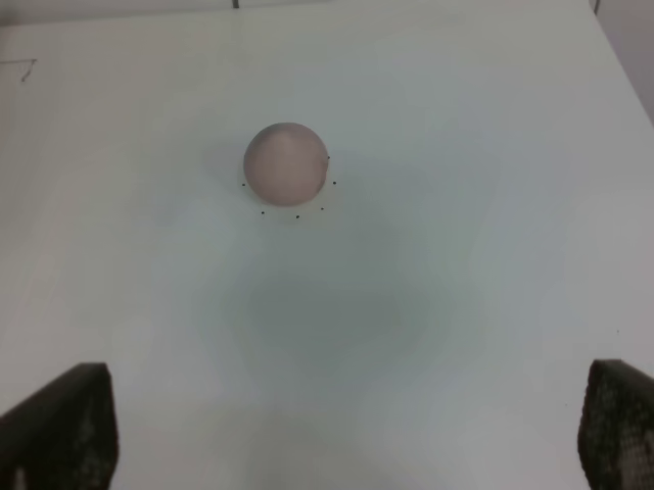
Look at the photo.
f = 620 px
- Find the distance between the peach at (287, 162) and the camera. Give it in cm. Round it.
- It's about 48 centimetres away.
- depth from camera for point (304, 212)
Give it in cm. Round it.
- About 50 centimetres.
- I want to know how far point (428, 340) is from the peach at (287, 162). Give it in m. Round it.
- About 0.17 metres.
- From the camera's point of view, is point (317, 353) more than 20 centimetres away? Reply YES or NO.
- YES
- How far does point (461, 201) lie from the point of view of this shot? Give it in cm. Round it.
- I'd say 50 centimetres.
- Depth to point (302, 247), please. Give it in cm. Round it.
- I'd estimate 48 centimetres.
